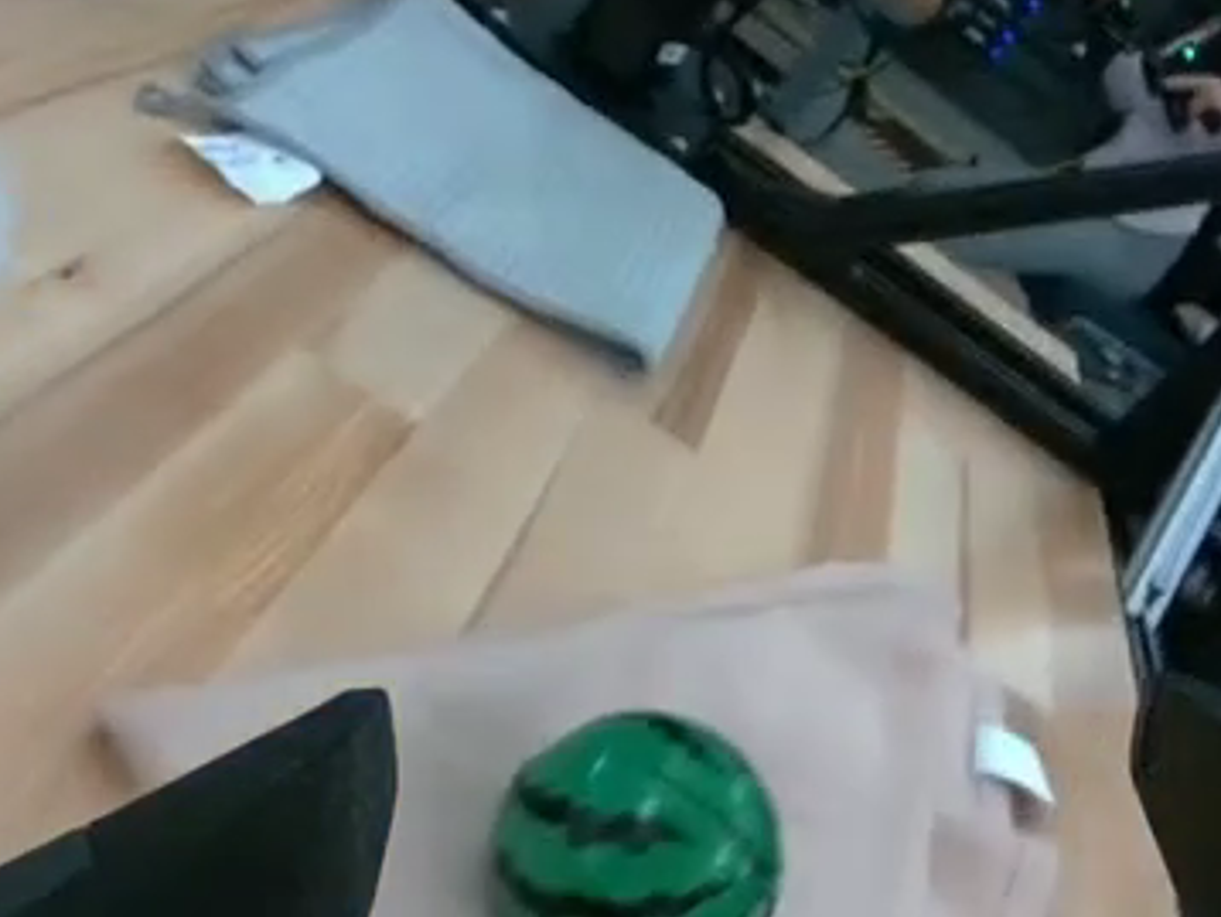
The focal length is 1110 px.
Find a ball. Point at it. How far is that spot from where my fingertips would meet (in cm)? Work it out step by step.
Where the fingertips would meet: pixel (762, 731), depth ≈ 11.0 cm
Ball: pixel (636, 857), depth ≈ 21.3 cm
Forward = object depth − fingertip depth = 21.3 − 11.0 = 10.3 cm
Right of the fingertips ≈ -1.5 cm
Down from the fingertips ≈ 4.2 cm
Total distance = √(forward² + right² + down²) = √(10.3² + (-1.5)² + 4.2²) = 11.2 cm
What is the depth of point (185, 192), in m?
0.357
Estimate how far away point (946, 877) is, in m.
0.330
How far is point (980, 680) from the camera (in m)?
0.424
